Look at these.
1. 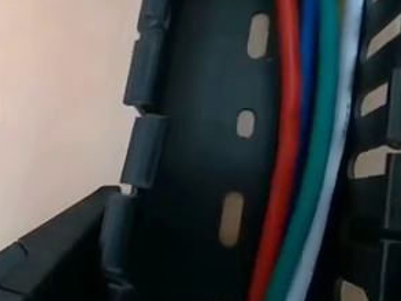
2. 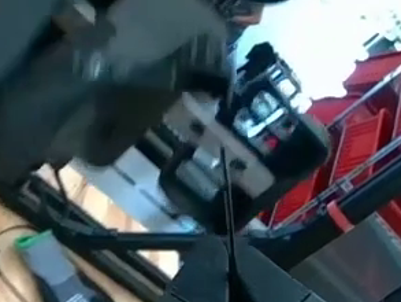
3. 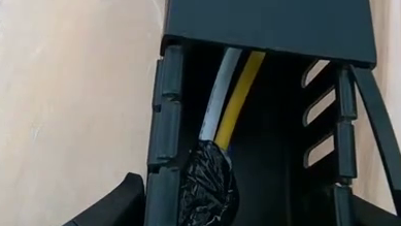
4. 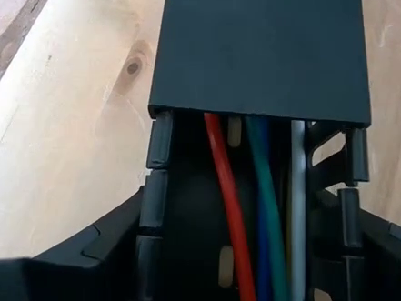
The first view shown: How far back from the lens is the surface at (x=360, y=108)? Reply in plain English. The estimated depth of the surface at (x=360, y=108) from the camera is 4.0 inches.
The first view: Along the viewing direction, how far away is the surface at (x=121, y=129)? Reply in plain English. The surface at (x=121, y=129) appears at a camera distance of 4.7 inches.
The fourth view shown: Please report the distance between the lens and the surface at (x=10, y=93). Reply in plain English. From the lens, the surface at (x=10, y=93) is about 4.7 inches away.
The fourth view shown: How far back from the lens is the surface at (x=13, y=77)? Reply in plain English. The range from the camera to the surface at (x=13, y=77) is 4.7 inches.
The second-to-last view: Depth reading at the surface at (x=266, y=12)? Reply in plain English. The camera is separated from the surface at (x=266, y=12) by 3.6 inches.
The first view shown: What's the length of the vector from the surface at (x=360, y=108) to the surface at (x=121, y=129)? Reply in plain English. distance from the surface at (x=360, y=108) to the surface at (x=121, y=129) is roughly 2.4 inches
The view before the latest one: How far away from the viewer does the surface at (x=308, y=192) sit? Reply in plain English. The estimated depth of the surface at (x=308, y=192) from the camera is 4.0 inches.
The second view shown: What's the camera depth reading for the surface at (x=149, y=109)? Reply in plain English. The range from the camera to the surface at (x=149, y=109) is 5.3 inches.
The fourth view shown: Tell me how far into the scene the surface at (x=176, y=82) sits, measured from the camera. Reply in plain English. The range from the camera to the surface at (x=176, y=82) is 2.7 inches.
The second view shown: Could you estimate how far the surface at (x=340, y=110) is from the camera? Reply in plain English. The image puts the surface at (x=340, y=110) at a depth of 92.7 inches.
